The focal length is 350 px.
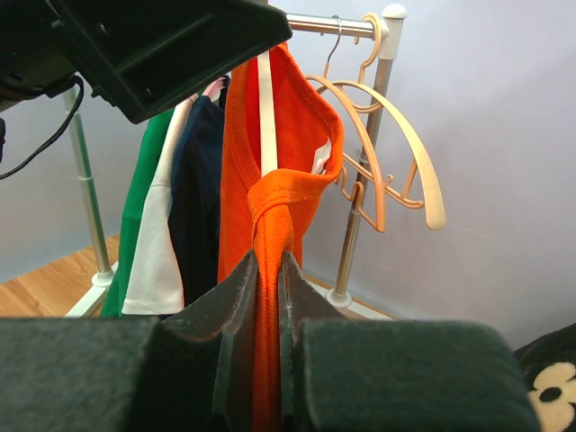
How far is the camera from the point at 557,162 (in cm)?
53.9

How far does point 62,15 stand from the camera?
0.467 ft

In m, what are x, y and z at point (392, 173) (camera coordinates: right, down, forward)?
(0.214, -0.081, 0.696)

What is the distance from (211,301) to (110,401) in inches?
2.42

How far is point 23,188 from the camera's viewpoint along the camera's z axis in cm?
74.3

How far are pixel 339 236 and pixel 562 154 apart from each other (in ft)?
1.432

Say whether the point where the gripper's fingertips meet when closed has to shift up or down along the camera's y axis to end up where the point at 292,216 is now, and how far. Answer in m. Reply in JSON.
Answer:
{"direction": "up", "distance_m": 0.018}

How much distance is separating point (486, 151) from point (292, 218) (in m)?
0.570

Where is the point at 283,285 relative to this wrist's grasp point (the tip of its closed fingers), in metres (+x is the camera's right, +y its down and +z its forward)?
(0.006, 0.002, -0.045)

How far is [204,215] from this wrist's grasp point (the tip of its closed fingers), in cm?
26.6

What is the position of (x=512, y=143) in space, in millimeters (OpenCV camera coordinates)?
(370, -114, 565)

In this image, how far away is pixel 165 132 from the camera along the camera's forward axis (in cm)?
39.8

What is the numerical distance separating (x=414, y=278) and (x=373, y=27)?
509 millimetres

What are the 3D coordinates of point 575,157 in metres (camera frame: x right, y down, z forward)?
(0.440, -0.085, 0.525)

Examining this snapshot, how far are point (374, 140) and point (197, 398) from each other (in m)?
0.535

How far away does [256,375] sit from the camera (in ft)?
0.328

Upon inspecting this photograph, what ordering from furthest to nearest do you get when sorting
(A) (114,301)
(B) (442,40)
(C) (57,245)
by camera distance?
1. (C) (57,245)
2. (B) (442,40)
3. (A) (114,301)

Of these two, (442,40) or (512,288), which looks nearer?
(442,40)

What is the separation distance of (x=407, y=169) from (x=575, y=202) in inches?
10.44

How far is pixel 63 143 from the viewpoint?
0.777m

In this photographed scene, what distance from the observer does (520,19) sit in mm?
508

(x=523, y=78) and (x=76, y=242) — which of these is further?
(x=76, y=242)

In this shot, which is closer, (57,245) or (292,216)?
(292,216)

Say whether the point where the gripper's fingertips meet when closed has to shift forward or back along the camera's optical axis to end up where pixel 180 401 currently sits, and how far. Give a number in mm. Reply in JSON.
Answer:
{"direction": "back", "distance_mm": 108}

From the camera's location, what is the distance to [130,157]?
0.934 meters

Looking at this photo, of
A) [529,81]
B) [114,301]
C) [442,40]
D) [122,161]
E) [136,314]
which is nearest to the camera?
[136,314]

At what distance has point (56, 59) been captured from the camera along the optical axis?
0.569ft
